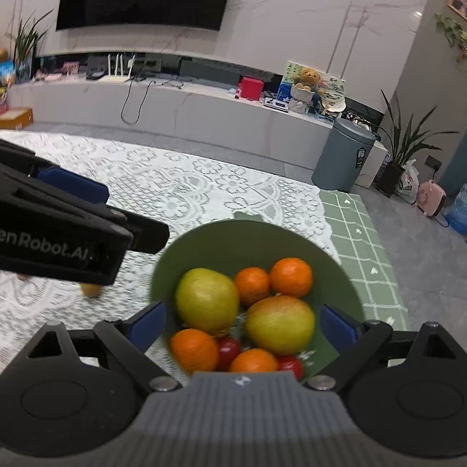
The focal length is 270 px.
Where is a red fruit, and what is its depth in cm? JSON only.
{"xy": [288, 362], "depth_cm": 23.9}
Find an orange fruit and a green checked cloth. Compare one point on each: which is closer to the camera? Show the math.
Orange fruit: pixel (290, 274), depth: about 27.2 cm
Green checked cloth: pixel (364, 258), depth: about 43.1 cm
Depths: 27.2 < 43.1
Closer: orange fruit
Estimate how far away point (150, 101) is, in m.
1.386
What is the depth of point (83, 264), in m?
0.074
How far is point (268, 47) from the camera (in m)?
1.352
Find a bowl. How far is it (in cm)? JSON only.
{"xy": [226, 247], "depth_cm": 29.4}
